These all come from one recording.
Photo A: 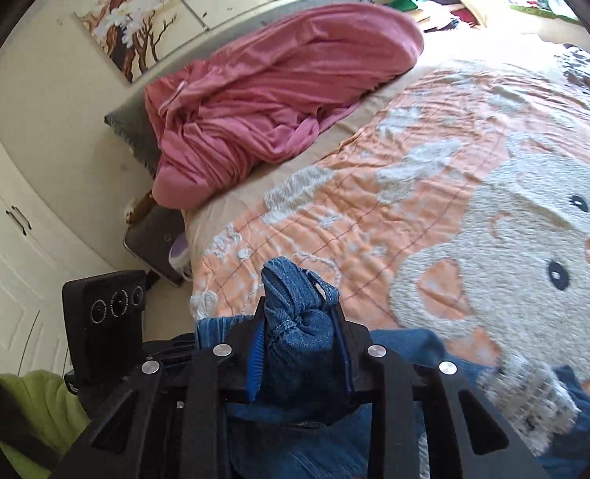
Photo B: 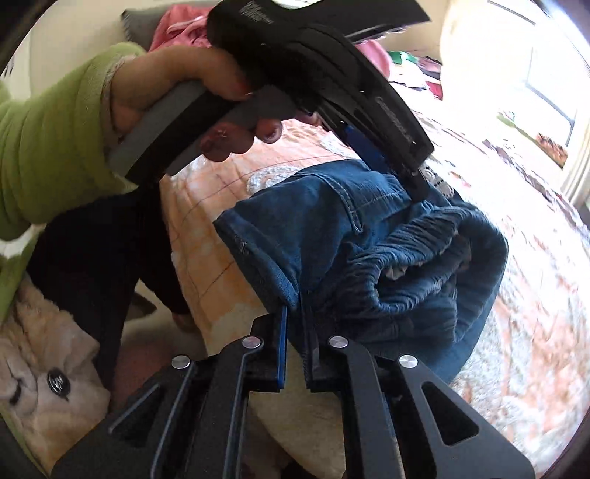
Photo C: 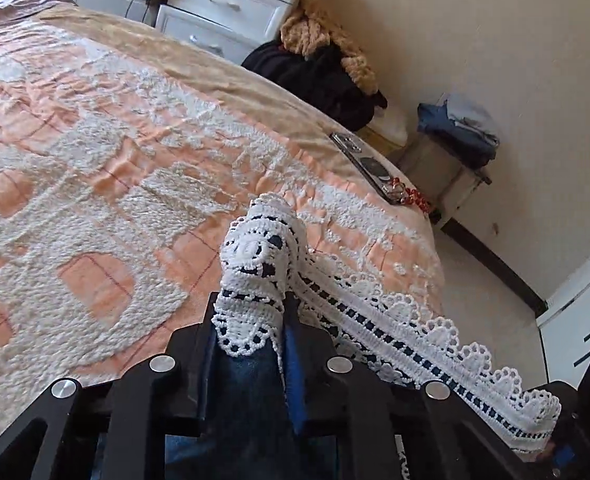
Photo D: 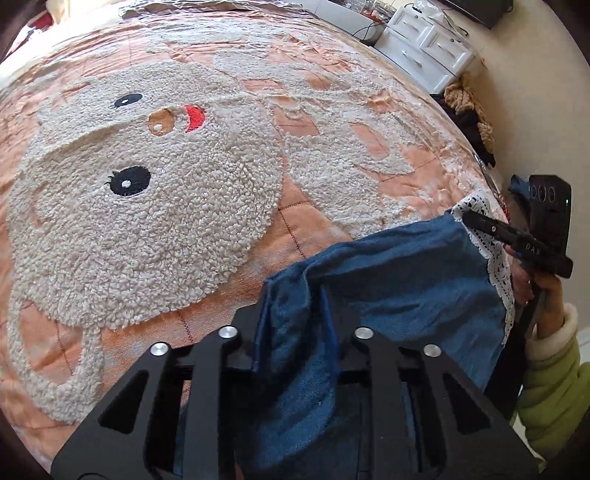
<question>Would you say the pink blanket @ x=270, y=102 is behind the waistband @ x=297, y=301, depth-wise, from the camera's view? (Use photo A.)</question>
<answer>Yes.</answer>
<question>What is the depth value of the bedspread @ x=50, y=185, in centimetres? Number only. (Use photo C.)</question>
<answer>21.3</answer>
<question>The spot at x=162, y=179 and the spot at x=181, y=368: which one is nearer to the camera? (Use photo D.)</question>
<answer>spot at x=181, y=368</answer>
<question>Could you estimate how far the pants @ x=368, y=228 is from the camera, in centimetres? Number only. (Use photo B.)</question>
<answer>12.4</answer>
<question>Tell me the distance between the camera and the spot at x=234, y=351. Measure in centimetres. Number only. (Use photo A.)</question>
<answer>7.8</answer>
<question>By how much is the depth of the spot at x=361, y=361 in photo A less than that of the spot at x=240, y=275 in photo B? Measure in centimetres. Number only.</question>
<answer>7.9</answer>
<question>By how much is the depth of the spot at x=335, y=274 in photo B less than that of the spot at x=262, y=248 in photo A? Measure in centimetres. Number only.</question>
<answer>23.5</answer>
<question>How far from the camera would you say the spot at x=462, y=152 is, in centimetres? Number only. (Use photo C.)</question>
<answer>114.3</answer>
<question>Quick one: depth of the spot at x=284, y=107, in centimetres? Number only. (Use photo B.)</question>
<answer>11.2</answer>
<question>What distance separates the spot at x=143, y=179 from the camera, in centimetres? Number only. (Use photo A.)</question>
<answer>133.2</answer>
